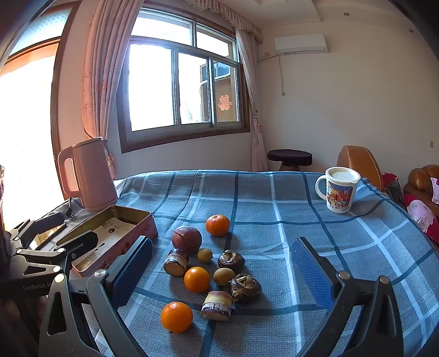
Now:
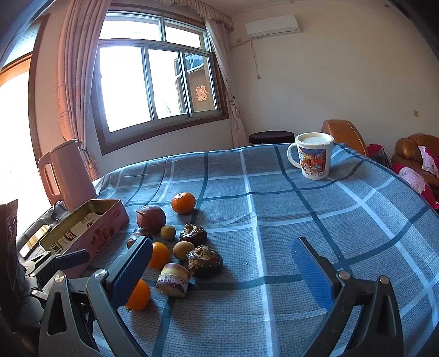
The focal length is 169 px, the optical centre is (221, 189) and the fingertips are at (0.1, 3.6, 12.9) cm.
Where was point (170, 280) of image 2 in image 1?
[218, 308]
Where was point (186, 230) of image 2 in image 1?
[225, 256]
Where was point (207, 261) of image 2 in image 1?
[250, 290]
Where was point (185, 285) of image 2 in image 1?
[230, 311]
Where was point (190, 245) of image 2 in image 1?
[231, 272]
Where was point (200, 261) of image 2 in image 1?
[245, 290]
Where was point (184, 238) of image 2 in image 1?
[224, 264]
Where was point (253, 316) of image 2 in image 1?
[286, 338]
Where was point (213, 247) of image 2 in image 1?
[251, 275]
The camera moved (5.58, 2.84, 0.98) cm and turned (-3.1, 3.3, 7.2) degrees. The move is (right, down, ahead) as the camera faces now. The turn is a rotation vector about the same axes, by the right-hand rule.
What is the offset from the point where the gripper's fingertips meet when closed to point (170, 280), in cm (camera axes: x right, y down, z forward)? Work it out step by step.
Match in image 1: (218, 308)
Lens distortion: too large to triangulate
Depth by eye ≈ 14.7 cm
Right of the camera ≈ -5.2 cm
Down from the camera ≈ 9.3 cm
From the fingertips = (right, down, depth) - fingertips = (-5.2, 9.3, 14.7) - (0.1, 3.6, 12.9) = (-5.3, 5.7, 1.8) cm
Between the fingers? no
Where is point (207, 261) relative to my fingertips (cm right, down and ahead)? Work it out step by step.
Match in image 1: (250, 290)
Lens distortion: too large to triangulate
Depth by eye ≈ 17.7 cm
Right of the camera ≈ -1.6 cm
Down from the camera ≈ 8.2 cm
From the fingertips = (right, down, depth) - fingertips = (-1.6, 8.2, 17.7) - (0.1, 3.6, 12.9) = (-1.7, 4.6, 4.8) cm
Between the fingers? no
